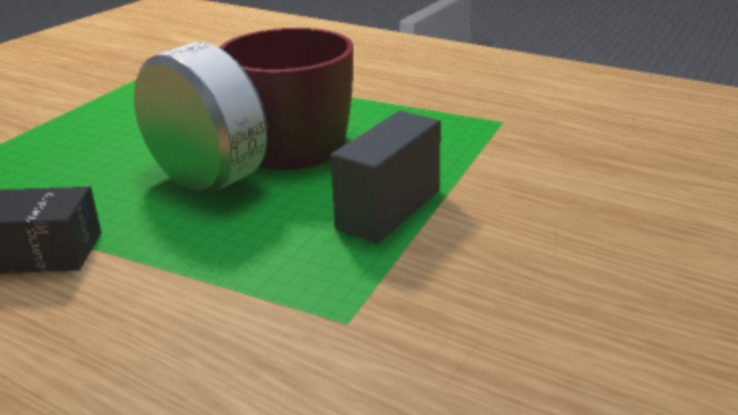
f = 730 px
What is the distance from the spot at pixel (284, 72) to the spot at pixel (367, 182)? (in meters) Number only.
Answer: 0.095
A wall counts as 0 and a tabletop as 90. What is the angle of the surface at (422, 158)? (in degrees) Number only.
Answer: 0
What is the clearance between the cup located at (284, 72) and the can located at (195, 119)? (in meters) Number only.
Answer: 0.006
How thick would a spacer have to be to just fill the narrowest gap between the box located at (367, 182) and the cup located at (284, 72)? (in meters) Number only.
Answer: 0.044
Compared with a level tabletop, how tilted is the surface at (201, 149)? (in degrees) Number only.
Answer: 90
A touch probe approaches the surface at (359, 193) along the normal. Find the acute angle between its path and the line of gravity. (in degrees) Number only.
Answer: 90
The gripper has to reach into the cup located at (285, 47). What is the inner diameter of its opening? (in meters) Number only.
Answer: 0.079
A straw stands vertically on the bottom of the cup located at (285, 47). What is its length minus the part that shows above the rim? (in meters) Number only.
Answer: 0.067
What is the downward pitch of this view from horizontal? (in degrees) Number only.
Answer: 31
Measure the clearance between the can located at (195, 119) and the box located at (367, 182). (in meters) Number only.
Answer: 0.056
